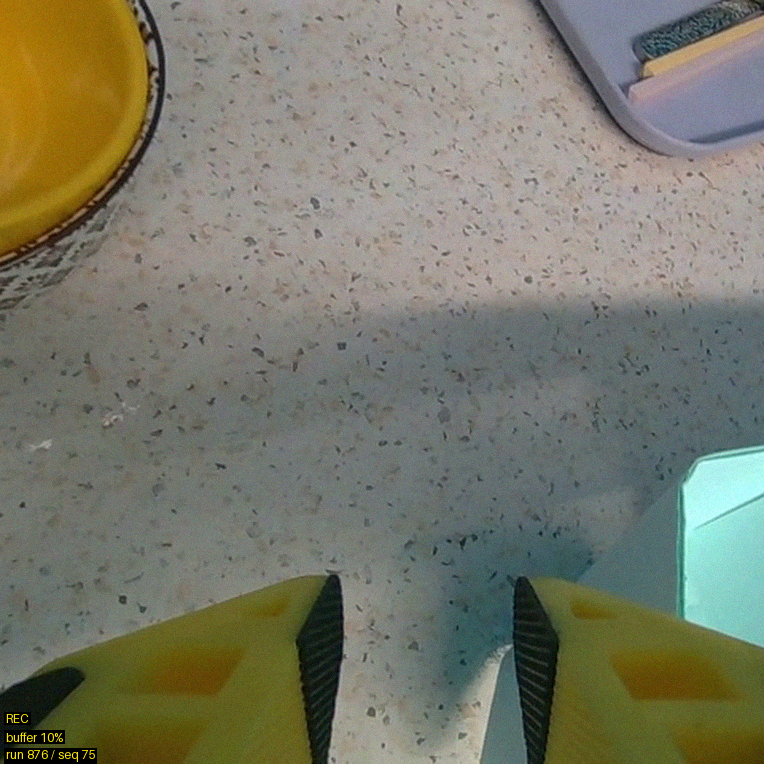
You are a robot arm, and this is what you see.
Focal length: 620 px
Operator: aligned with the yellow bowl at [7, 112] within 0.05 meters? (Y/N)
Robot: N
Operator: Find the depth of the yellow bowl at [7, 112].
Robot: Seen from the camera, the yellow bowl at [7, 112] lies at a depth of 0.155 meters.
